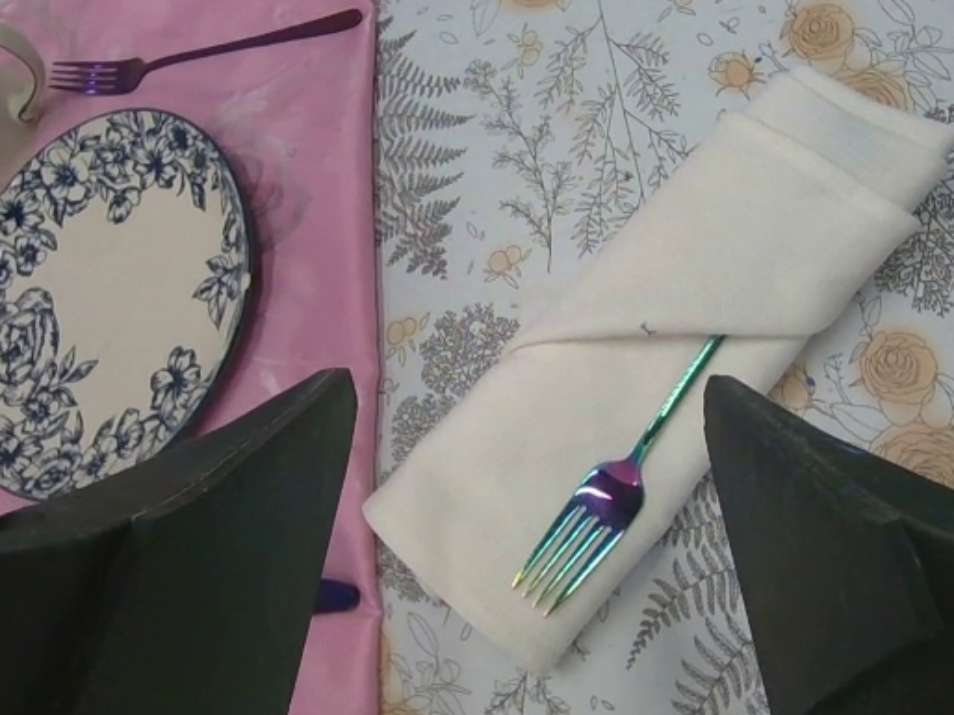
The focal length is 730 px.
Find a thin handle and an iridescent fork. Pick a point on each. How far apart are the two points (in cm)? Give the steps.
Thin handle: pixel (709, 348), depth ≈ 26.6 cm
Iridescent fork: pixel (604, 506), depth ≈ 27.3 cm
Gap in the image plane ≈ 7.1 cm
Depth gap = 27.3 - 26.6 = 0.7 cm
Straight-line distance = √(gap in the image plane² + depth gap²) = √(7.1² + 0.7²) = 7.1 cm
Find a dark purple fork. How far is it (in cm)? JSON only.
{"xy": [99, 78], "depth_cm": 45.2}
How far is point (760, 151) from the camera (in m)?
0.271
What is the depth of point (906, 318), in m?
0.272
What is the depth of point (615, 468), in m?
0.276
